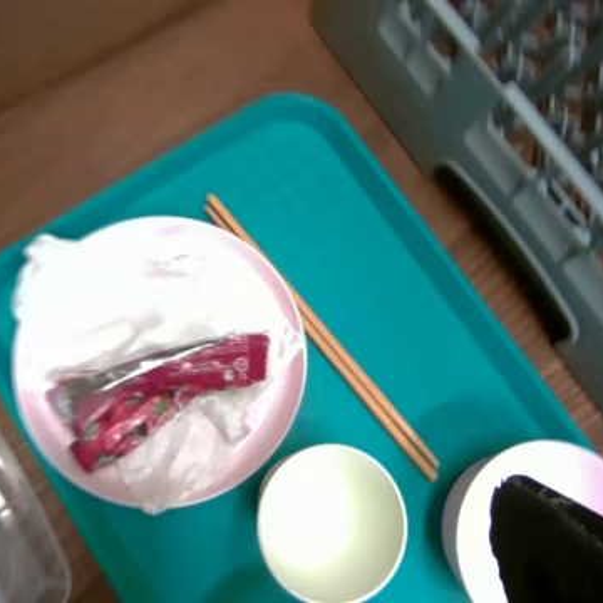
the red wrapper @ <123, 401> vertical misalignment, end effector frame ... 0.125 m down
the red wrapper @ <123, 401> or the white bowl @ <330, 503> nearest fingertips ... the white bowl
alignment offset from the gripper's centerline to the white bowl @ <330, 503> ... 0.050 m right, 0.143 m down
